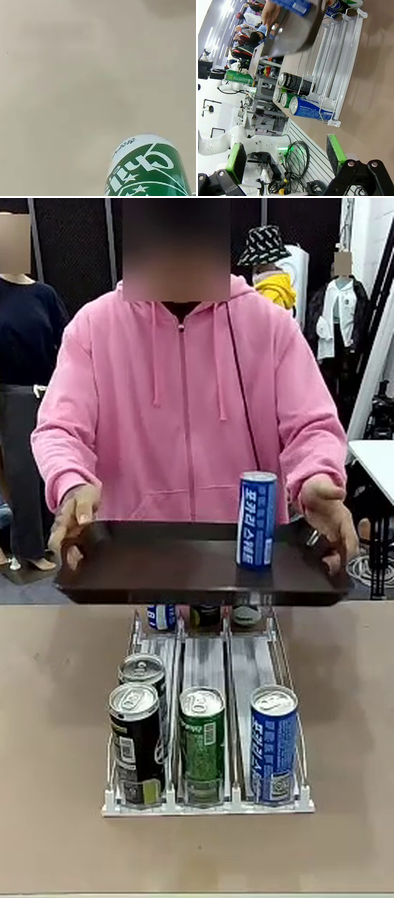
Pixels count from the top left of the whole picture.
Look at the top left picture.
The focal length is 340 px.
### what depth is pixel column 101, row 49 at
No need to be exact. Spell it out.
Forty-five centimetres.

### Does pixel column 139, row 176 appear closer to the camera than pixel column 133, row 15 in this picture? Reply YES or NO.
YES.

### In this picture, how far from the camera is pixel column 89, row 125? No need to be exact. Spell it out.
Forty-seven centimetres.

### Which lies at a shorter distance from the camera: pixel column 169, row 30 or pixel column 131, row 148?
Pixel column 131, row 148.

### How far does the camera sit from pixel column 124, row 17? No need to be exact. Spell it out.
Forty-four centimetres.

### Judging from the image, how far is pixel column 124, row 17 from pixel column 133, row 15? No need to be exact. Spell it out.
One centimetre.

